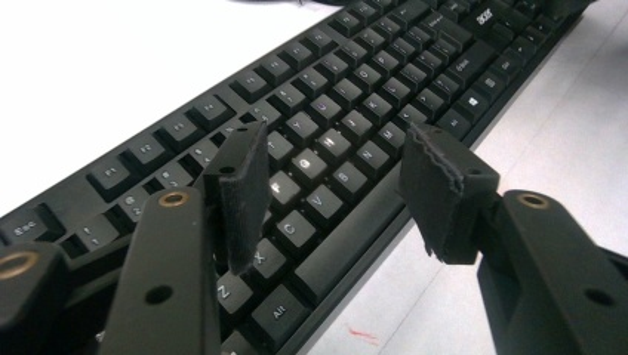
**Question:** What's the z-distance of the spot at pixel column 391, row 135 from the camera? Tell me briefly.
**Answer:** About 175 mm from the camera.

**Question:** please estimate depth for the spot at pixel column 163, row 77
Tell me briefly.
**Answer:** Somewhere near 205 mm.

**Question:** Tell which is farther away: the spot at pixel column 295, row 194 or the spot at pixel column 451, row 203. Answer in a sentence.
**Answer:** My answer is the spot at pixel column 295, row 194.

